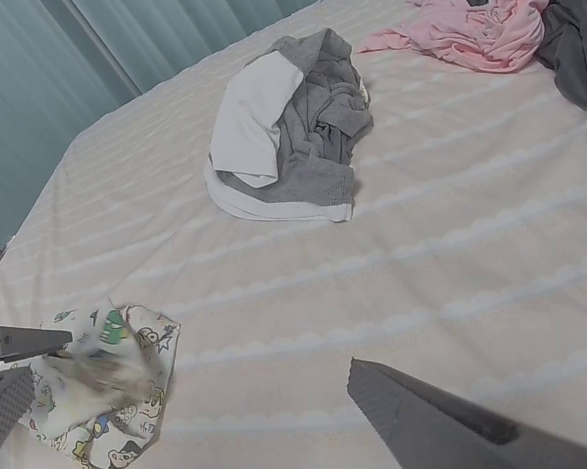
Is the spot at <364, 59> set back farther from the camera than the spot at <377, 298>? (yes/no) yes
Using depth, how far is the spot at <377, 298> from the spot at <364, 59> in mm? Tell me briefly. 536 mm
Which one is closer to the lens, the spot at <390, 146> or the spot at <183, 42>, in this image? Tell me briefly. Looks like the spot at <390, 146>.
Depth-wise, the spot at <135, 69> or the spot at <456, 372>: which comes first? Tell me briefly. The spot at <456, 372>.
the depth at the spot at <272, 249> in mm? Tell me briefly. Roughly 443 mm from the viewpoint.
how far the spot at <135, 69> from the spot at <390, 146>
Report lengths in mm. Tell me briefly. Estimated: 1364 mm.
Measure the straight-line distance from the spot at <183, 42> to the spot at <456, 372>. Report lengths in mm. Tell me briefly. Estimated: 1546 mm.
